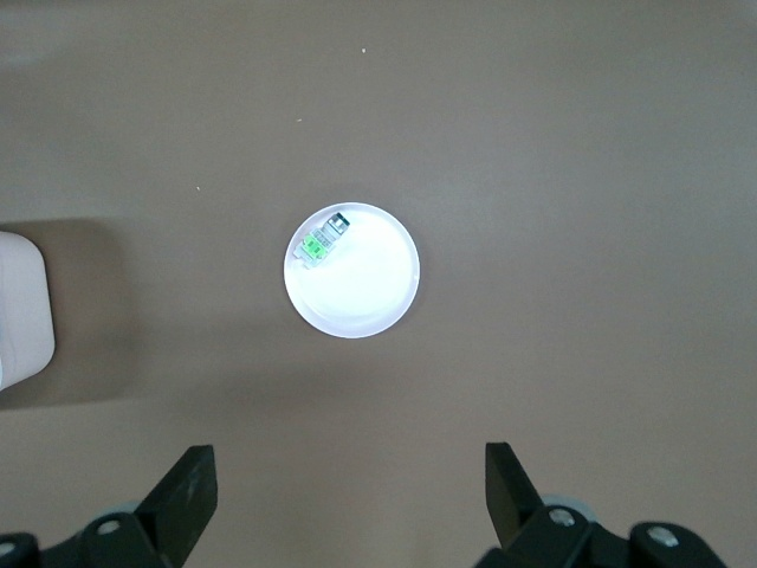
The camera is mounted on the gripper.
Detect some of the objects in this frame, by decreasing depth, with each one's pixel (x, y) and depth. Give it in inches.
1. white round plate: [370, 278], 25.2 in
2. small clear vial: [315, 247], 23.9 in
3. white plastic container: [26, 331], 22.1 in

